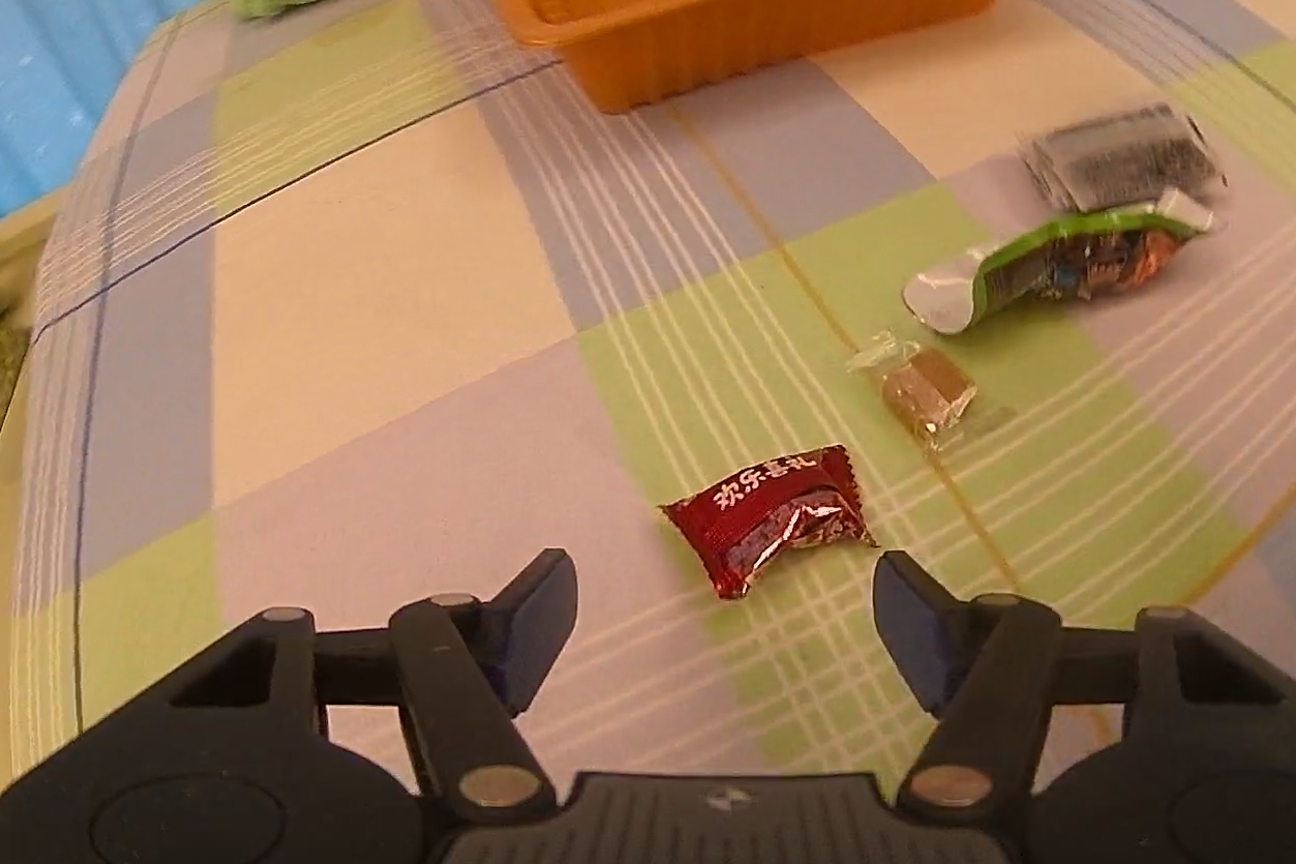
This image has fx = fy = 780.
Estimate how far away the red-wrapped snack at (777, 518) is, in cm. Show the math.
Actual size ~ 4.6 cm
Edges: (696, 551), (857, 486)
Size in pixels = sqrt((857 - 696)**2 + (551 - 486)**2) = 174 px
Distance from the camera = focal length * actual size / size in pixels = 780 * 4.6 / 174 = 20.6 cm
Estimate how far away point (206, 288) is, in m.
0.292
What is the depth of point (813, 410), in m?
0.229
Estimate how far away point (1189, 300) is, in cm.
23.9
